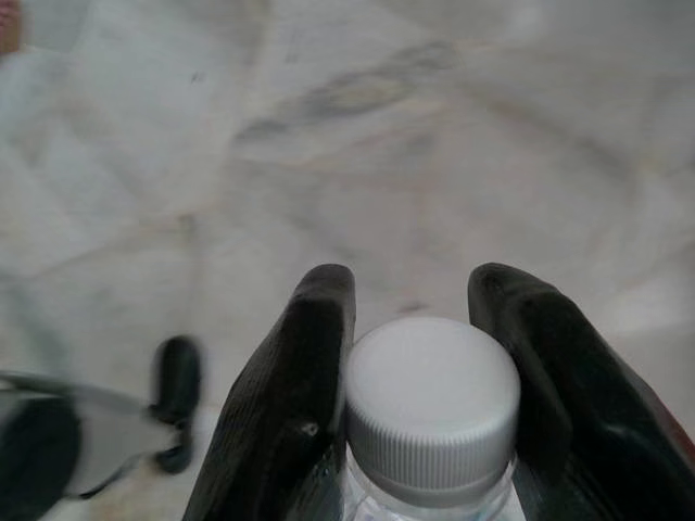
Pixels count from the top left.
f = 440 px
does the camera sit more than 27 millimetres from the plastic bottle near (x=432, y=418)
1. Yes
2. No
1

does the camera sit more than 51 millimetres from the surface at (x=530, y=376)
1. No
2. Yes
2

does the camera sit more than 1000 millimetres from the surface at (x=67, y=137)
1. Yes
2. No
2

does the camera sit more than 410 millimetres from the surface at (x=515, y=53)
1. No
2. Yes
2

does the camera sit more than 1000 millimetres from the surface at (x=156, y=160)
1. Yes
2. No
2

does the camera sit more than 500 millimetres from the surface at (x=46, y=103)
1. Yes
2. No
1

